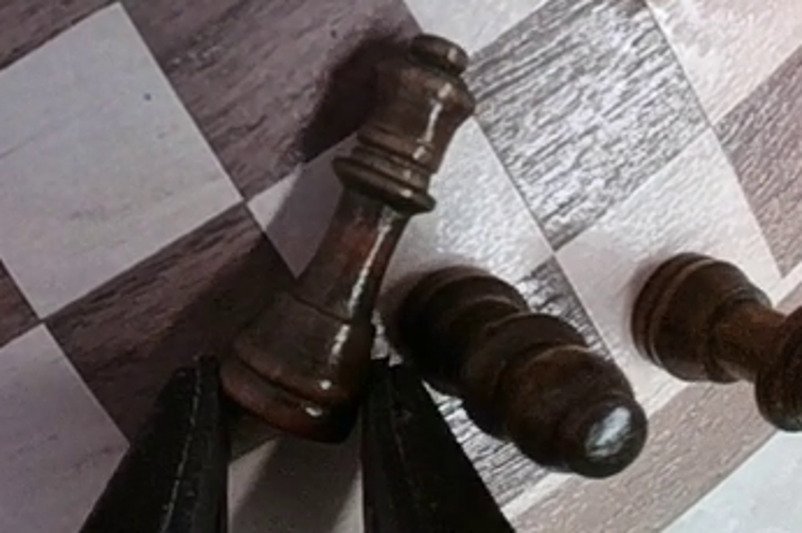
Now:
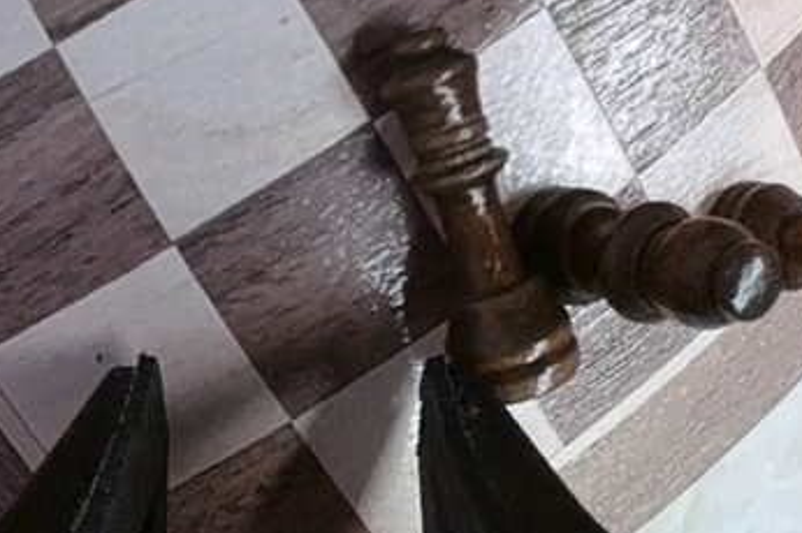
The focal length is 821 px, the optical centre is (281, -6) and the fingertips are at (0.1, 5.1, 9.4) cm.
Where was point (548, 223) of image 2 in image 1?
[434, 318]
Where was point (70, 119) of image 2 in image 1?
out of view
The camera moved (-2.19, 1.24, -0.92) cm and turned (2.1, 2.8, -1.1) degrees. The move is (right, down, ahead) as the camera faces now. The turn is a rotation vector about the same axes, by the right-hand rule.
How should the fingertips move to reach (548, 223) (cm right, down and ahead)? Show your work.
Match in image 1: (434, 318)
Lens distortion: significant, but it mostly cancels in the depth
With the camera's turn undone = (434, 318) rotated by (-2.1, -2.8, 1.1) degrees = (388, 353)
Disparity in x = 388 - 548 = -160 px
Pixels from centre = 388 - 281 = 107 px
Depth = (focal length * move right - pixels from centre * move ahead) / disparity = (821 * (-2.19) - 107 * (-0.92)) / (-160) = (-1797.99 - (-98.44)) / (-160) = -1699.55 / (-160) = 10.6 cm
Right of the camera: about 3.7 cm
Down from the camera: about 3.2 cm
Offset = (right, down, depth) - fingertips = (3.7, 3.2, 10.6) - (0.1, 5.1, 9.4) = (3.6, -1.9, 1.2) cm
Between the fingers? no
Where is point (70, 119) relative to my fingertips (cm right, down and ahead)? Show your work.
Match in image 1: out of view, so can't triangulate
Depth: about 10.2 cm
Right of the camera = (x - centre x) * depth / focal length = (70 - 281) * 10.2 / 821 = -2.6 cm
Down from the camera = (y - centre y) * depth / focal length = (119 - (-6)) * 10.2 / 821 = 1.6 cm
Offset = (right, down, depth) - fingertips = (-2.6, 1.6, 10.2) - (0.1, 5.1, 9.4) = (-2.7, -3.5, 0.8) cm
Between the fingers? no
